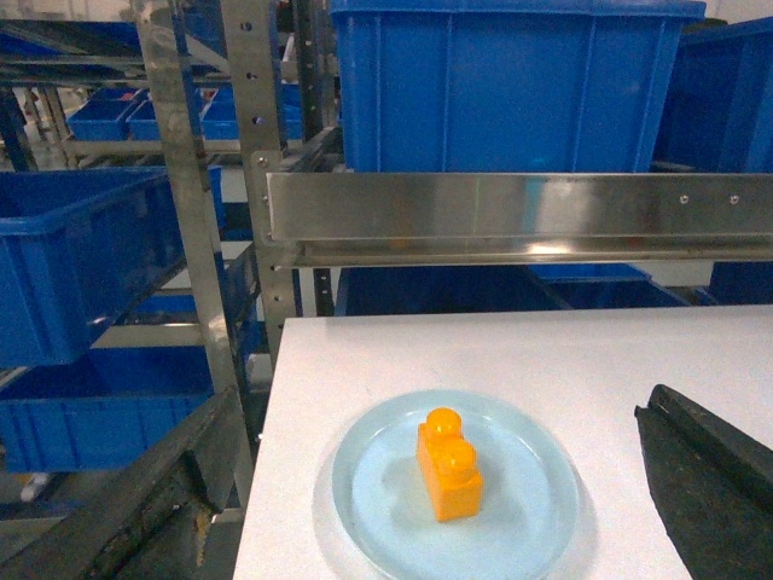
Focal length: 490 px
Q: What is the length of the yellow block at its widest or tallest, whichever is longer? In meters, please. Answer in JSON.
A: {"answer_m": 0.079}
Q: Say the depth of the yellow block. In meters, please. Answer in JSON.
A: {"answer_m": 0.327}
